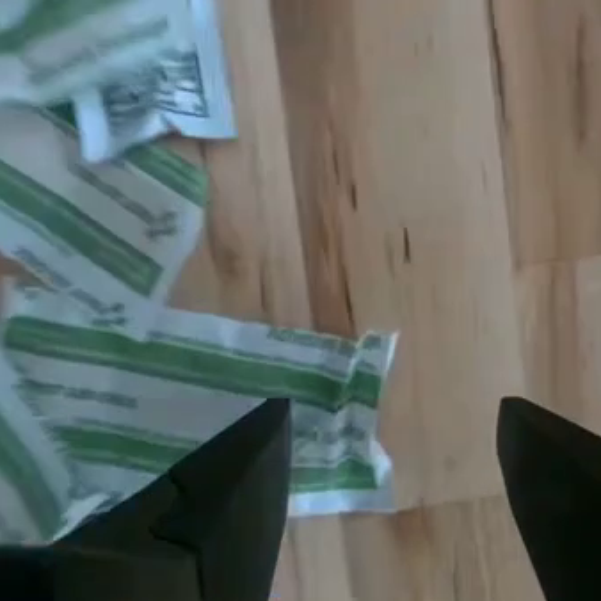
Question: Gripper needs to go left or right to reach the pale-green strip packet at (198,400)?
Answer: The pale-green strip packet at (198,400)? left.

